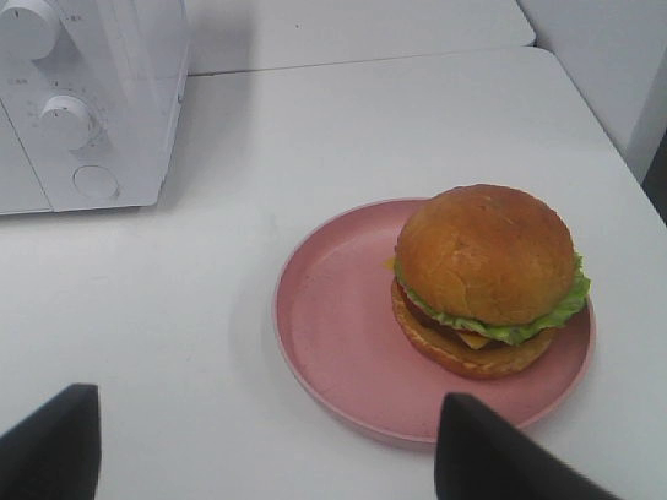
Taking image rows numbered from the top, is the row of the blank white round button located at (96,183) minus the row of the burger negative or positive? Negative.
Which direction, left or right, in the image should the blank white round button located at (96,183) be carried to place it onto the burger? Right.
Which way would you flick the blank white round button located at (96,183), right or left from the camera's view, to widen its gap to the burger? Left.
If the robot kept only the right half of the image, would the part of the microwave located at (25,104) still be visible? No.
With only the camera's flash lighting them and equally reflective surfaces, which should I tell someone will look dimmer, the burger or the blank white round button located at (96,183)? The blank white round button.
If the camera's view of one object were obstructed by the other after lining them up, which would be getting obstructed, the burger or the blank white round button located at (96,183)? The blank white round button.
